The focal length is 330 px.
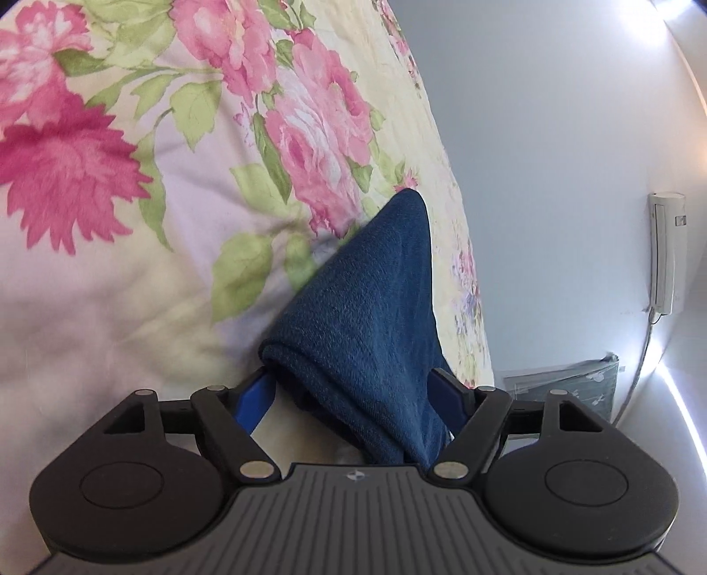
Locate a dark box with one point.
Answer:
(570,385)

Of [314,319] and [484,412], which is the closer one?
[484,412]

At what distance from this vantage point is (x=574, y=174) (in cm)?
161.1

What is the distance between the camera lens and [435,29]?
145.6 cm

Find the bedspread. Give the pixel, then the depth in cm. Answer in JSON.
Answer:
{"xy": [155, 155], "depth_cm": 10.9}

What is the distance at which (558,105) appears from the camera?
144.4cm

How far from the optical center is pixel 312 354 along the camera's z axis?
0.139 m

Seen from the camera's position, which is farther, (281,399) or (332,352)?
(281,399)

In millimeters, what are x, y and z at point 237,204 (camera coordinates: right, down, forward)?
(-57, -44, 153)

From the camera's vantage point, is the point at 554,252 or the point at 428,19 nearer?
the point at 428,19

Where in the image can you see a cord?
(638, 377)

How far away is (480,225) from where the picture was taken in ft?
6.385

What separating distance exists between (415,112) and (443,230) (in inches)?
10.13

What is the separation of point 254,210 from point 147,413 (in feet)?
0.387

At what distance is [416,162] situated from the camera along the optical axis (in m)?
0.514

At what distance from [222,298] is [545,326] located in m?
2.514

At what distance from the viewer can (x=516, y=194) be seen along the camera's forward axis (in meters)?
1.790

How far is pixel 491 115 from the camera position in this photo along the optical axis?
5.269ft

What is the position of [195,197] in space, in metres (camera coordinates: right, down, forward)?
(-0.069, -0.042, 0.129)

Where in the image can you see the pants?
[367,319]

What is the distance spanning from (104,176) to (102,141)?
15 mm
